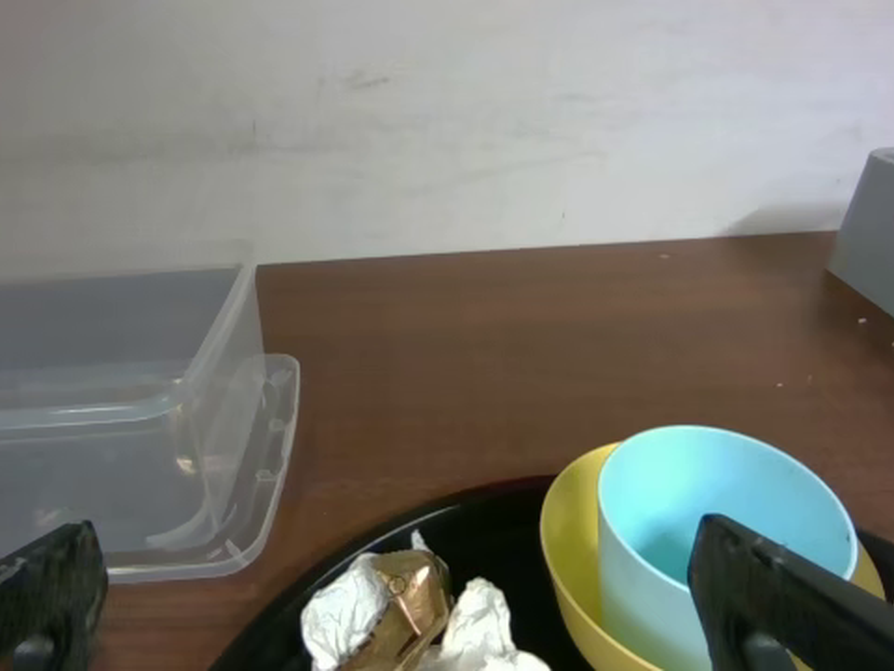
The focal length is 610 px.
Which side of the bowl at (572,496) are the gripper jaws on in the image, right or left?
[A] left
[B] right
[A]
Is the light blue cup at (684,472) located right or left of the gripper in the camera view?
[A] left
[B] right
[B]
